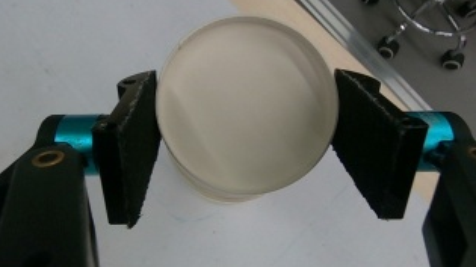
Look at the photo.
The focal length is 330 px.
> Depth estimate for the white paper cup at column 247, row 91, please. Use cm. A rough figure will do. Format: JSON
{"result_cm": 10}
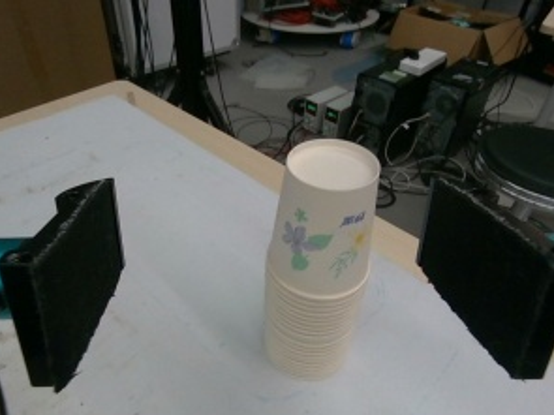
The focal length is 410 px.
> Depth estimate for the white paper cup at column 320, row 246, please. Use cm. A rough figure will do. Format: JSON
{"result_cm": 24}
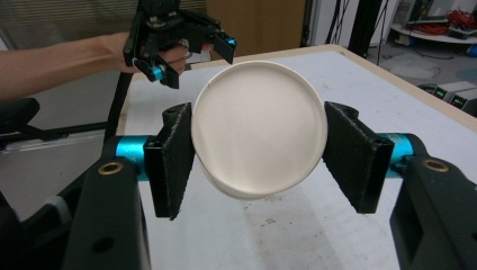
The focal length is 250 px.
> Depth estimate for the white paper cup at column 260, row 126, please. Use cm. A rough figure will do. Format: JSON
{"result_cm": 10}
